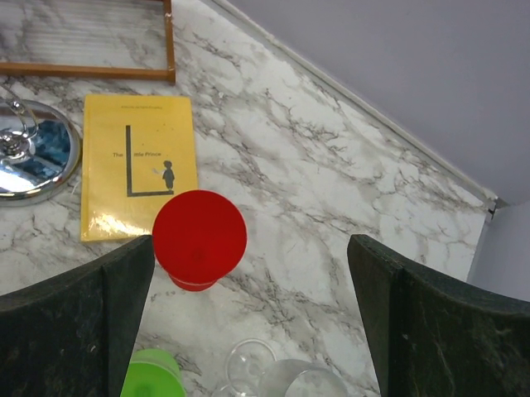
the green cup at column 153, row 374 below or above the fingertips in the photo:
below
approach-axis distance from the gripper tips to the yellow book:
271 mm
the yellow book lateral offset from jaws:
left: 168 mm
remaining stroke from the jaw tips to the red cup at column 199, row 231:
81 mm
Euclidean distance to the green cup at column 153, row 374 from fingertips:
168 mm
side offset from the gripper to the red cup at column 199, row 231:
left: 50 mm
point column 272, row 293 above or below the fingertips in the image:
below
